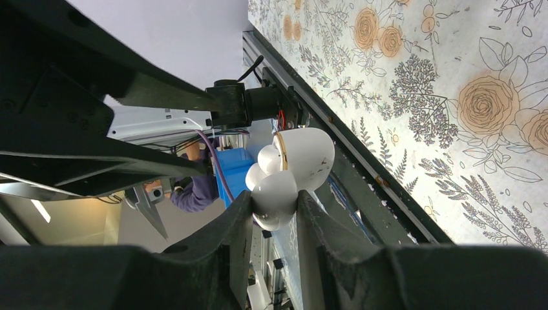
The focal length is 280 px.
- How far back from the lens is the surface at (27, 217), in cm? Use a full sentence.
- The surface at (27, 217) appears at a camera distance of 270.7 cm.
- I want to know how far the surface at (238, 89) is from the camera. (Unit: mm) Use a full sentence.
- The distance from the camera to the surface at (238, 89) is 490 mm.
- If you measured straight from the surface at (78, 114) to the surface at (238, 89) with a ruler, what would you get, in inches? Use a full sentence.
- The direct distance between the surface at (78, 114) and the surface at (238, 89) works out to 13.6 in.
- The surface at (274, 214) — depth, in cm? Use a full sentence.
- The surface at (274, 214) appears at a camera distance of 12.9 cm.
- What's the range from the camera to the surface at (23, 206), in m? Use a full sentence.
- Looking through the camera, the surface at (23, 206) is about 2.672 m away.
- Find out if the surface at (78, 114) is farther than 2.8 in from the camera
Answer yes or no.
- yes
